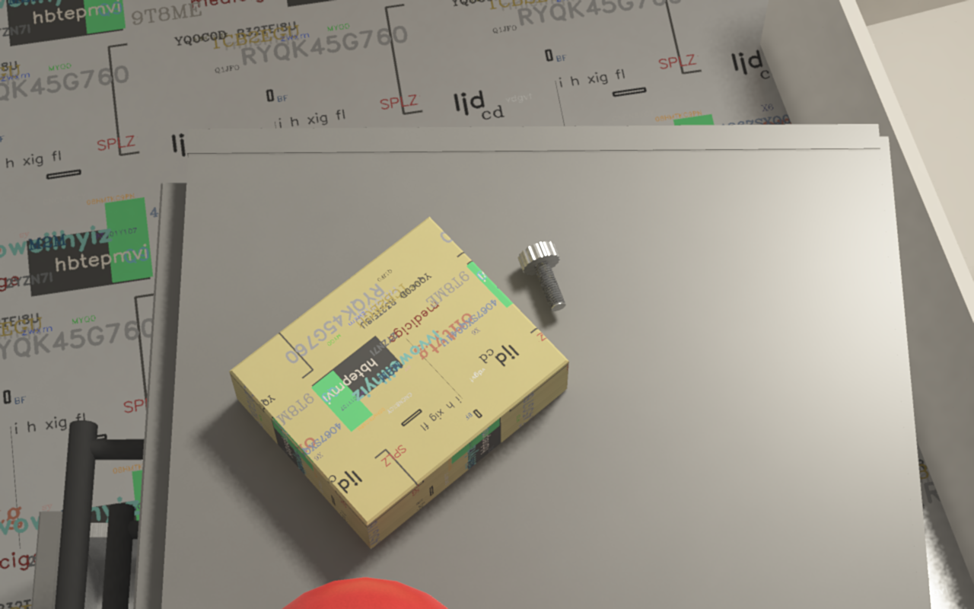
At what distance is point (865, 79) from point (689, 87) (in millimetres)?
200

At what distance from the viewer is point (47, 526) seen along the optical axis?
117.8cm

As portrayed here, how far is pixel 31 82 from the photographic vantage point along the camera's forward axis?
1398mm

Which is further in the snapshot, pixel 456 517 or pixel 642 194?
pixel 642 194

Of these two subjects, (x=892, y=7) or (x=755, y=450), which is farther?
(x=892, y=7)

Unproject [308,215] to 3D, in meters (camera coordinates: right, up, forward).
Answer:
(-0.066, 0.033, 0.823)

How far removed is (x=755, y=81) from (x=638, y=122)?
8.0cm

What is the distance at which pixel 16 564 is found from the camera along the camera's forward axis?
4.149 feet

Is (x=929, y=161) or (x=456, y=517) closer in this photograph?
(x=456, y=517)

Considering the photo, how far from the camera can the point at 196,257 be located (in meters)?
0.816

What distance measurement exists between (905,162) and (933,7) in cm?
26.4

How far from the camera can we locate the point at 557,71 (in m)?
1.399

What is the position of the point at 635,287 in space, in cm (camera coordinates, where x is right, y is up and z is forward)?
(5.4, 0.6, 81.0)

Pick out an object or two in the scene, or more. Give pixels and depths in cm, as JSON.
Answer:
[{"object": "bolt", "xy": [542, 266], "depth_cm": 80.3}]

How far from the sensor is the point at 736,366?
2.612 ft

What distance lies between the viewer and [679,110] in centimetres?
138.6

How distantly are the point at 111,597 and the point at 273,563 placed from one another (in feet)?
0.538

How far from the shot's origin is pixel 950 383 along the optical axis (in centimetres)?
120.3
